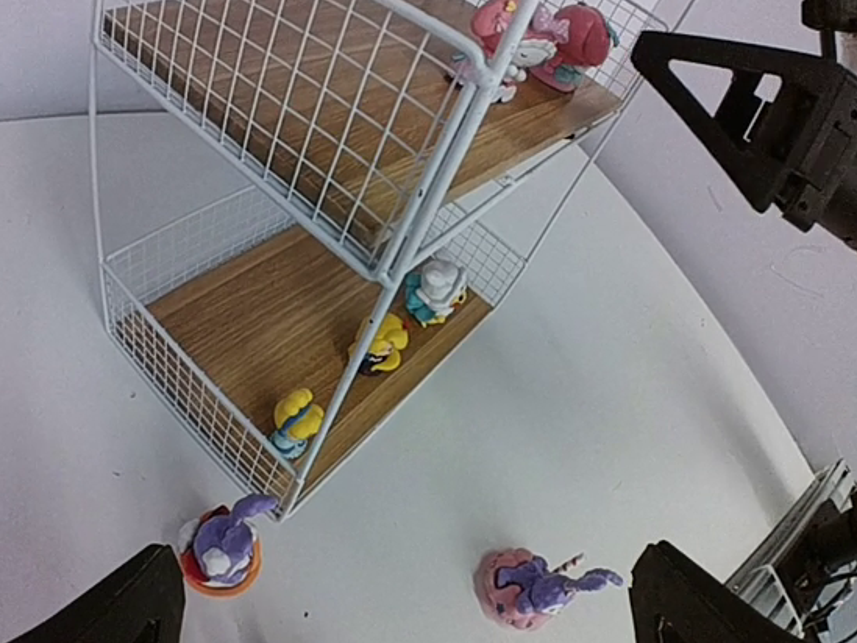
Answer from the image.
49 millimeters forward along the gripper axis — would that still leave it short of the bunny figurine located at column 227, row 545?
Options: No | Yes
Yes
lateral offset of the bunny figurine located at column 227, row 545 from the gripper fingers?
Options: right by 91 millimeters | left by 91 millimeters
left by 91 millimeters
